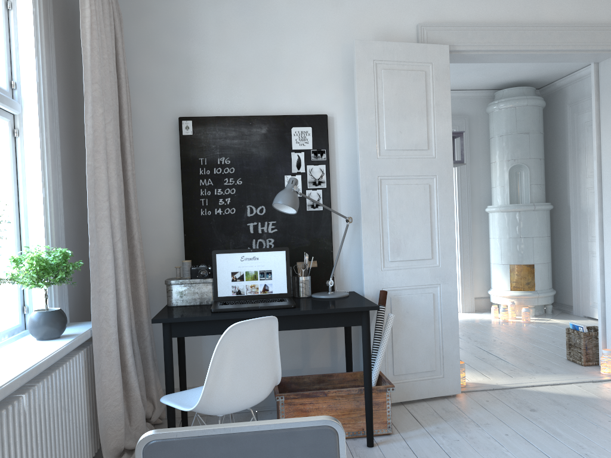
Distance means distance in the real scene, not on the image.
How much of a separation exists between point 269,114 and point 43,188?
59.4 inches

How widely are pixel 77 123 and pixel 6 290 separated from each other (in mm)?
1127

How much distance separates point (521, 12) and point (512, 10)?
7cm

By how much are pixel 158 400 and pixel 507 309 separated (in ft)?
14.1

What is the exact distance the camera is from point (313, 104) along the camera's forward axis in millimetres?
3479

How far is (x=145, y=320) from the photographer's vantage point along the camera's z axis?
10.0 ft

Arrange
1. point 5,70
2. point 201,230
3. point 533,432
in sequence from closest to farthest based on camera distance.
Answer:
1. point 5,70
2. point 533,432
3. point 201,230

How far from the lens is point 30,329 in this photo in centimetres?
221

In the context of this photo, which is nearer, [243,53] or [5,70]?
[5,70]

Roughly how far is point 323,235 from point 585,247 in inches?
159

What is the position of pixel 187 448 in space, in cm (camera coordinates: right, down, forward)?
(-24, 42, 106)

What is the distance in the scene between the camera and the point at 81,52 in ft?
10.3

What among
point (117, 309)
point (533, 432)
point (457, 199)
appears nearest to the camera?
point (117, 309)

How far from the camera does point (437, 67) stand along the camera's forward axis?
3.48m

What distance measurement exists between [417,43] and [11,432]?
3066 millimetres

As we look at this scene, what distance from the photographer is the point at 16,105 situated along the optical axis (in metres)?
2.37

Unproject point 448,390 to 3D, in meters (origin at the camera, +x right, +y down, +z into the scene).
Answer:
(0.95, 1.01, 3.53)

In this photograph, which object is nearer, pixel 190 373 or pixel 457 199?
pixel 190 373

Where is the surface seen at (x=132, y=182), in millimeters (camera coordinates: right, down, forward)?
(-1001, -323, 3054)

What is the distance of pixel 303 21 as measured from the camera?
136 inches

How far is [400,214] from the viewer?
3419mm

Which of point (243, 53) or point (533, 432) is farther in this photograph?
point (243, 53)

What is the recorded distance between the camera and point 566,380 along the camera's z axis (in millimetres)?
3773
